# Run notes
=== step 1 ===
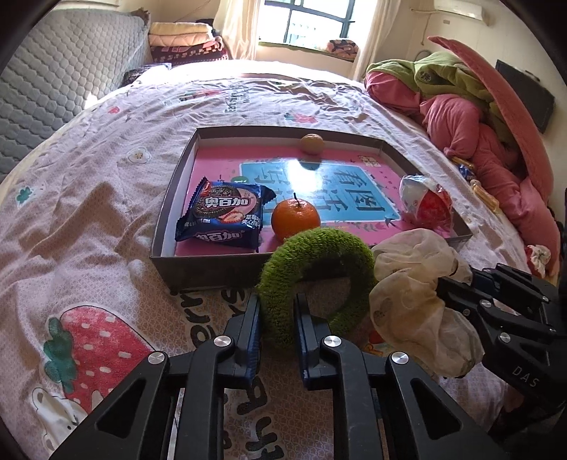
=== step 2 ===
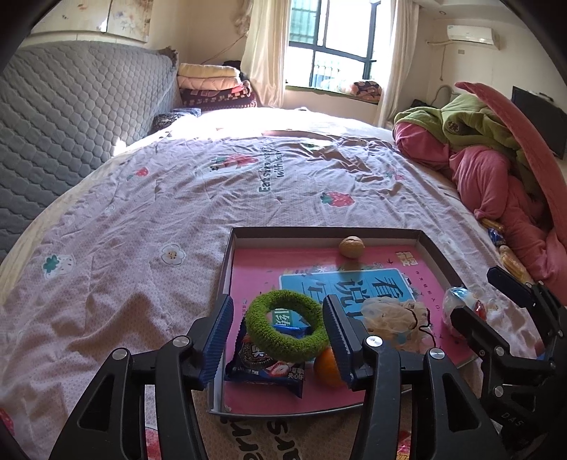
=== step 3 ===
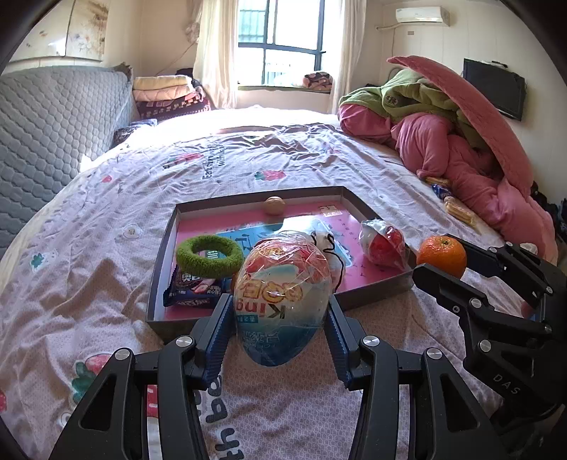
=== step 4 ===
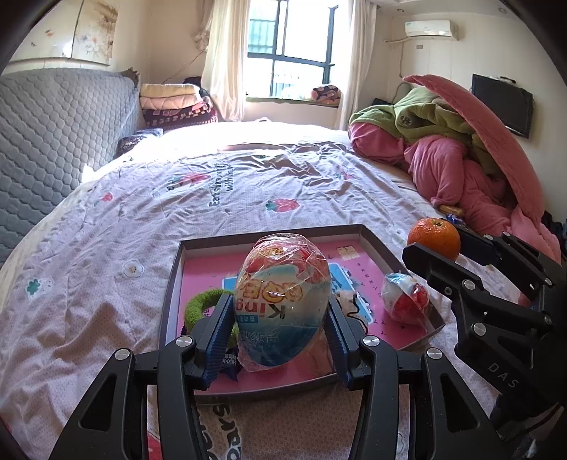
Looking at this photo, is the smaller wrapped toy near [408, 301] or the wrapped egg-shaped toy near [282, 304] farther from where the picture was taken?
The smaller wrapped toy.

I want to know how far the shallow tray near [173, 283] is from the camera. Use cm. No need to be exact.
Approximately 25 centimeters.

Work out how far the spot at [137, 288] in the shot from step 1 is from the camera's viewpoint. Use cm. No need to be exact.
Approximately 13 centimeters.

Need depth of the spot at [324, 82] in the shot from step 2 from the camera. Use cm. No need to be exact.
Approximately 273 centimeters.

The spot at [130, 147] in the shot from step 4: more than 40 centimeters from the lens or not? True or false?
True.

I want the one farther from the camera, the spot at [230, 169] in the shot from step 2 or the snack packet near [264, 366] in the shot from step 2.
The spot at [230, 169] in the shot from step 2.

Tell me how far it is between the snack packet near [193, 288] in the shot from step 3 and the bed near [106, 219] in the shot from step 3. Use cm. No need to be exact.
Approximately 28 centimeters.

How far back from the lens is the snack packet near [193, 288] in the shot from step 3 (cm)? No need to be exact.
Approximately 20 centimeters.

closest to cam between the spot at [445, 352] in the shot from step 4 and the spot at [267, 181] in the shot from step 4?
The spot at [445, 352] in the shot from step 4.

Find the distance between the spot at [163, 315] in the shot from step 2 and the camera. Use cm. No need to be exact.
Approximately 20 centimeters.

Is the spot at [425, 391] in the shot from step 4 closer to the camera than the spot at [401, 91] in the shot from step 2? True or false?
True.

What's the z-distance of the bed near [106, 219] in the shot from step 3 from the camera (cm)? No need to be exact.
Approximately 32 centimeters.

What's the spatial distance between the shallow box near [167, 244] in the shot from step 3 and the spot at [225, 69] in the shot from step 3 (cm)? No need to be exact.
Approximately 264 centimeters.

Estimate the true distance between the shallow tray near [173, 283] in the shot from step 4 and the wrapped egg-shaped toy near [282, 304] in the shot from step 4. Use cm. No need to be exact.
Approximately 21 centimeters.

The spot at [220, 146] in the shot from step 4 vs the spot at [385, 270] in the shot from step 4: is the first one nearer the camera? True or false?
False.

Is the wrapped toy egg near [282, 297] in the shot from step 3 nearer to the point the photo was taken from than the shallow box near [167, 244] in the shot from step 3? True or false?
True.

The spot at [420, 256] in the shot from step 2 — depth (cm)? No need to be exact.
Approximately 30 centimeters.

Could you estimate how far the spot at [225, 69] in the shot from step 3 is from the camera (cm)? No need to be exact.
Approximately 189 centimeters.

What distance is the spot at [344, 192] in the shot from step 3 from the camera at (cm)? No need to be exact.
Approximately 39 centimeters.

